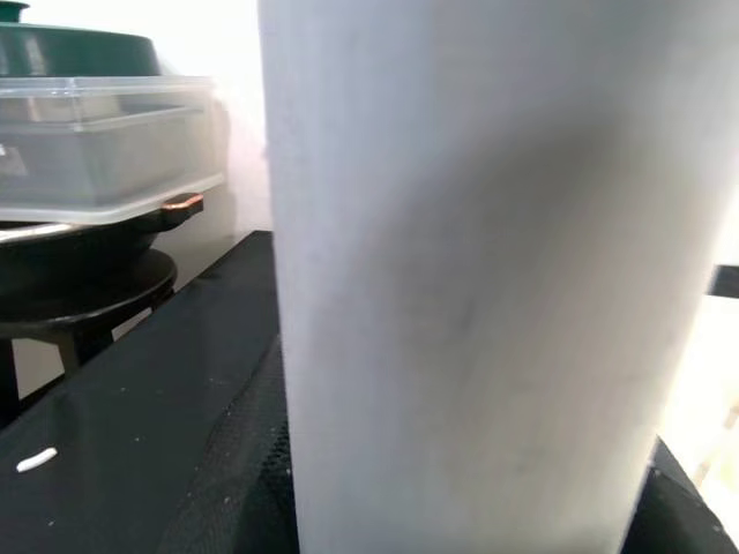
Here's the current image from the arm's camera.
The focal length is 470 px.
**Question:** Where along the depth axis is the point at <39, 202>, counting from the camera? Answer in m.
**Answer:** 0.512 m

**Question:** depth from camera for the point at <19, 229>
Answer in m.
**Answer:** 0.508 m

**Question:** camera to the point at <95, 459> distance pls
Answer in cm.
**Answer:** 29.8 cm

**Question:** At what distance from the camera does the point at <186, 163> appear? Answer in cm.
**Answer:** 64.1 cm

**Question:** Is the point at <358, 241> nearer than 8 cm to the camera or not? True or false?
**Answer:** True

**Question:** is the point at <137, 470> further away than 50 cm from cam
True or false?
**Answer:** False

